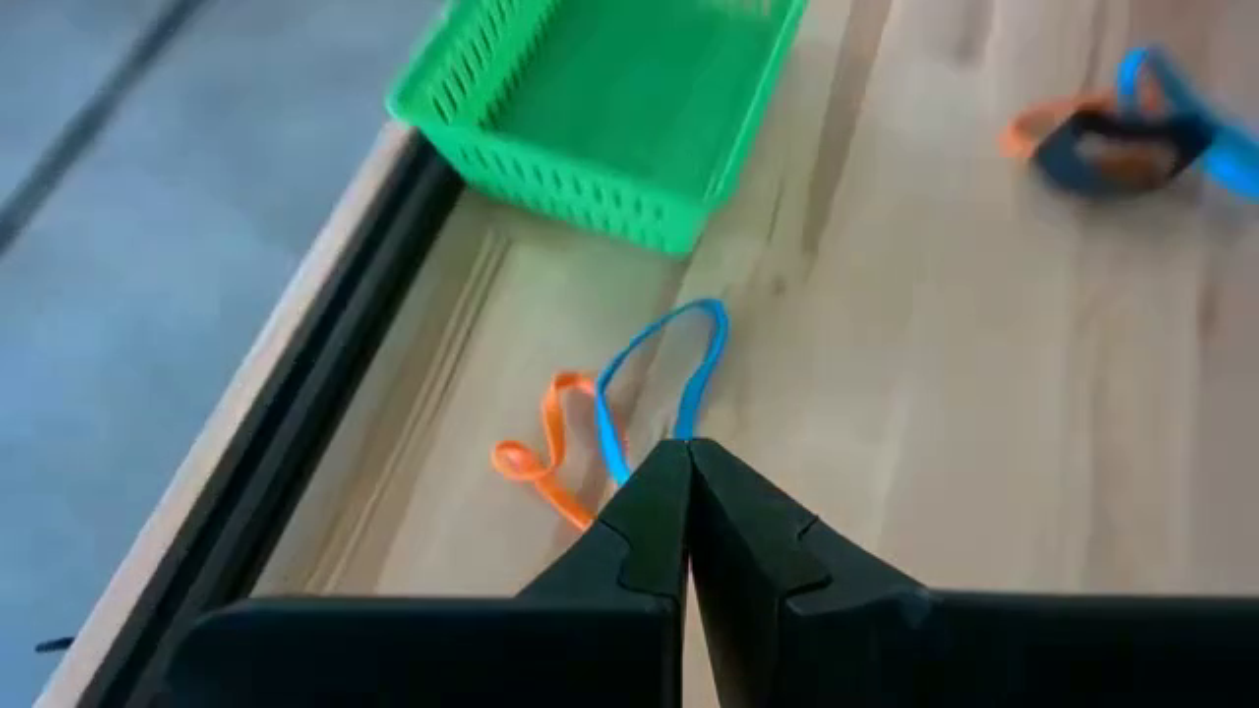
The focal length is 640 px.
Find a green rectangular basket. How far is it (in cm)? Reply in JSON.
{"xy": [587, 101], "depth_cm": 26.3}
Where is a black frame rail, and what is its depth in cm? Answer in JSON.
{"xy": [229, 531], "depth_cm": 19.1}
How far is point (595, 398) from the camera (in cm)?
22.0
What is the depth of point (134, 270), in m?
1.20
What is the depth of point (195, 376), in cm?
111.7
